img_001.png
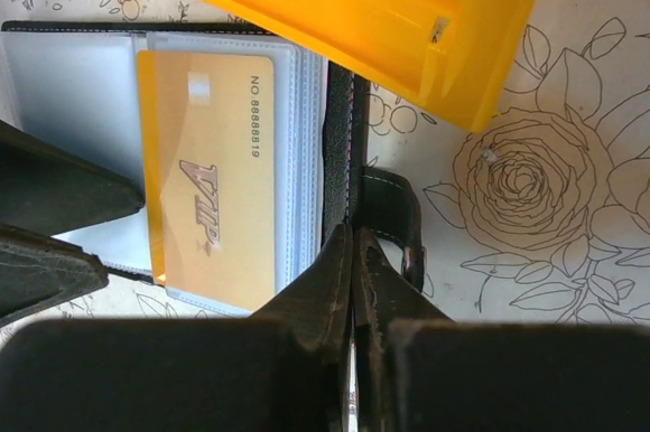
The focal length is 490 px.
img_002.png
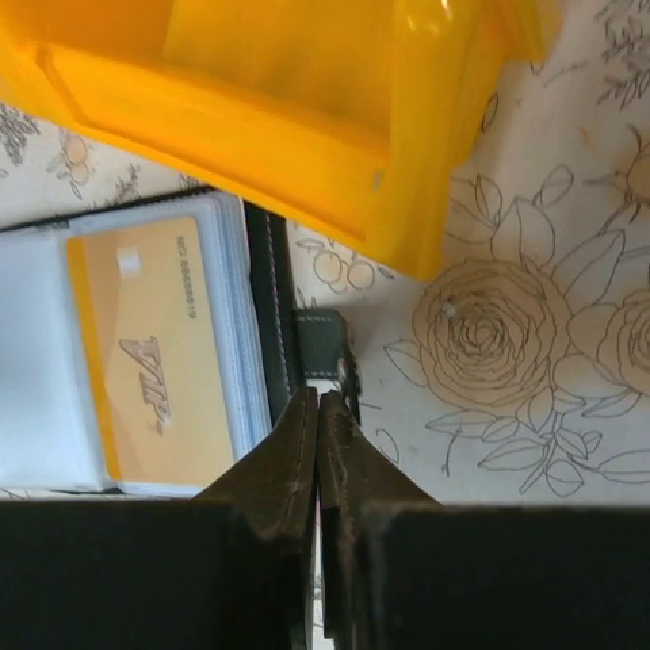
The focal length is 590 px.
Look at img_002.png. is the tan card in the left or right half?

Left

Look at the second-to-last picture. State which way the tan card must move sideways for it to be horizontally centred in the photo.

Right

